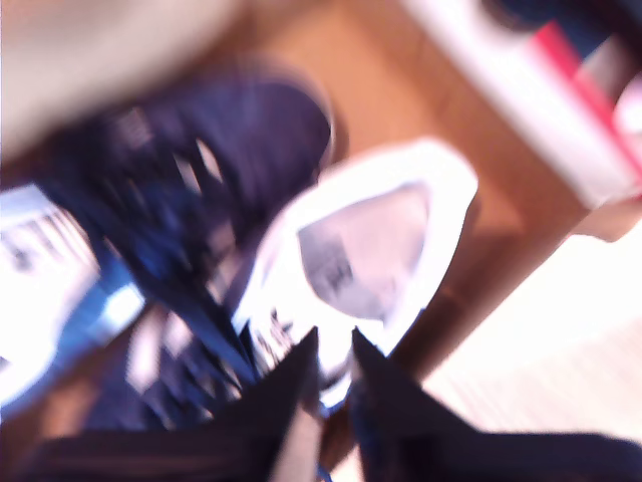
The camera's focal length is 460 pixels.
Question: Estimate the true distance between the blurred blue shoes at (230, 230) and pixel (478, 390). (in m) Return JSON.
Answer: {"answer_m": 0.184}

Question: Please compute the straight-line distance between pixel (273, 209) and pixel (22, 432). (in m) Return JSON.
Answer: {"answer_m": 0.190}

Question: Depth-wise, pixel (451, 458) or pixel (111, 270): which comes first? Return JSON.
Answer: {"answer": "pixel (451, 458)"}

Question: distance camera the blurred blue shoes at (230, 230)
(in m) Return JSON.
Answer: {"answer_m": 0.232}

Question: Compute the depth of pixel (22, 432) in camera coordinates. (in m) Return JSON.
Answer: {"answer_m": 0.257}

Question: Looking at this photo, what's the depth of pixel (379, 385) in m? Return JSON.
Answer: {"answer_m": 0.094}

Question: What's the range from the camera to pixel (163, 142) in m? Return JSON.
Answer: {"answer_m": 0.233}

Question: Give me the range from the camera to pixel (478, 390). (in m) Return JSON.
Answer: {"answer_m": 0.288}

